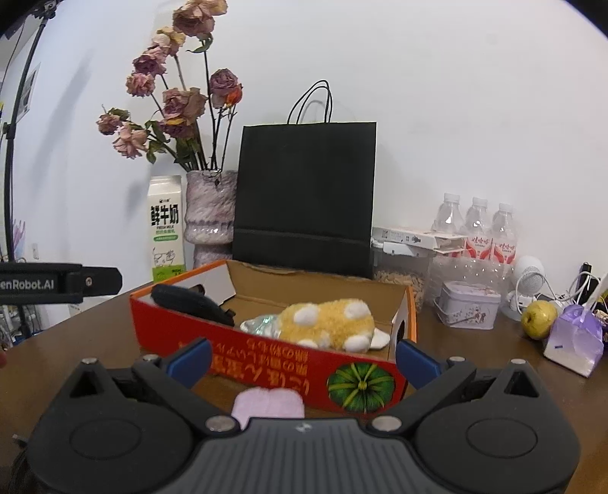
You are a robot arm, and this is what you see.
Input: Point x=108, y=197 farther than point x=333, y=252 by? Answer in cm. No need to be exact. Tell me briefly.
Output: The depth gap between point x=333, y=252 and the farther point x=108, y=197 is 26 cm.
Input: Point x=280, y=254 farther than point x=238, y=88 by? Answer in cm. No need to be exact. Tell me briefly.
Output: The depth gap between point x=238, y=88 and the farther point x=280, y=254 is 15 cm.
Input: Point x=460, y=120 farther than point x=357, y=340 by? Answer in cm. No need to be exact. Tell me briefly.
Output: The depth gap between point x=357, y=340 and the farther point x=460, y=120 is 19 cm.
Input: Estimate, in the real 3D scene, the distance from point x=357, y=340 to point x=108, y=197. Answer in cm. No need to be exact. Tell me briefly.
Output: The 3D distance between point x=357, y=340 and point x=108, y=197 comes to 89 cm.
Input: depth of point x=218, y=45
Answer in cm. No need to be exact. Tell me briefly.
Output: Measured from the camera, point x=218, y=45 is 53 cm away.
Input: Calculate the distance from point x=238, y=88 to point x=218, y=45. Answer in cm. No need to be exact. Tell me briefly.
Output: Measured in 3D, the distance from point x=238, y=88 to point x=218, y=45 is 38 cm.
